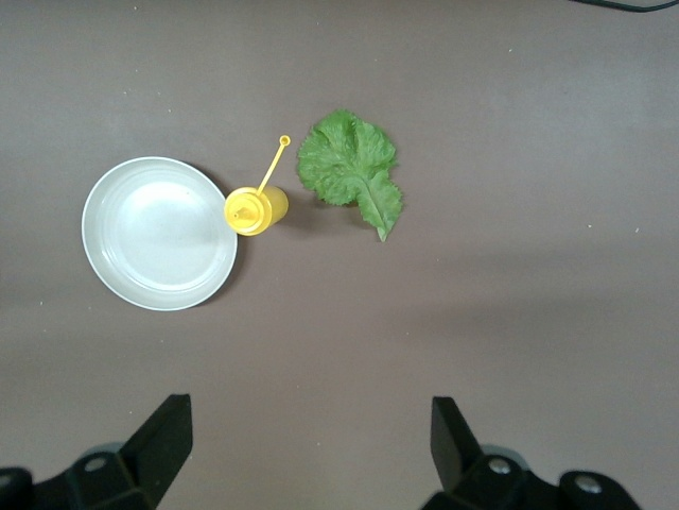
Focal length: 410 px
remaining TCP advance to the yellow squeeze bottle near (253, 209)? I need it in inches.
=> approx. 9.5 in
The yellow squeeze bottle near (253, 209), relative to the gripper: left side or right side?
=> left
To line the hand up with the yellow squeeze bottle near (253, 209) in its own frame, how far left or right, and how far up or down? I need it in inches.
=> left by 2.8 in, then up by 3.0 in
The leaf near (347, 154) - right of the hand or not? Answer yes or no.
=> yes
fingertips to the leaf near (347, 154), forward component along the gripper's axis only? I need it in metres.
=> approx. 0.368 m
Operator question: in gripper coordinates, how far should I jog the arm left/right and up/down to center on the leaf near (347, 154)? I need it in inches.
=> right by 0.8 in, then up by 5.7 in
